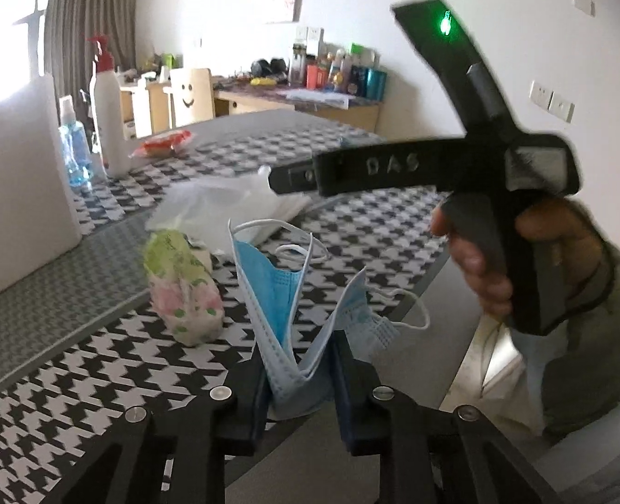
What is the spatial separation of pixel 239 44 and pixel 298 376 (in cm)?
197.6

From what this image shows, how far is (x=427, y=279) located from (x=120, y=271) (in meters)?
0.243

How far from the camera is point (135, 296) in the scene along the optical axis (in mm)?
167

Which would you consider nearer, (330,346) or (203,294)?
(330,346)

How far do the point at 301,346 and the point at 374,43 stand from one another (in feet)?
4.337

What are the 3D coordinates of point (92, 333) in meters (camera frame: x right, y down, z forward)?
(-0.140, 0.051, 0.138)

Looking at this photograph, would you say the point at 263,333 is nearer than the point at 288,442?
Yes

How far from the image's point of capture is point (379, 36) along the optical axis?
0.959 m

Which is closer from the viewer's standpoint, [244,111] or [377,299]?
[377,299]

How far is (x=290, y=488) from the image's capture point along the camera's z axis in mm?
95

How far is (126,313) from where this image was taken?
0.155 meters

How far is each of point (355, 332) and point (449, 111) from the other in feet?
3.816

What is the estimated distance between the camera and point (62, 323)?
13.6 cm

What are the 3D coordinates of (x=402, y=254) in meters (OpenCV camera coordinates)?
(0.081, 0.001, 0.240)

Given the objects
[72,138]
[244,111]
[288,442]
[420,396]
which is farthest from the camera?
[244,111]

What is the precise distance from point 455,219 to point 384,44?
4.085ft

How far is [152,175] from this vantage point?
31.0cm

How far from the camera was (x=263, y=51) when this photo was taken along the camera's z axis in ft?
4.446

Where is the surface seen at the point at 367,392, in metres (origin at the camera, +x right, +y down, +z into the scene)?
(0.018, 0.042, 0.077)

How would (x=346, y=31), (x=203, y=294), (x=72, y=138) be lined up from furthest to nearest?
(x=346, y=31)
(x=72, y=138)
(x=203, y=294)

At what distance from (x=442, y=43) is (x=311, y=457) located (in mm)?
197

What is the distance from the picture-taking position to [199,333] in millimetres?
142

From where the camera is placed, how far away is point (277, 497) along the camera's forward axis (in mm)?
90
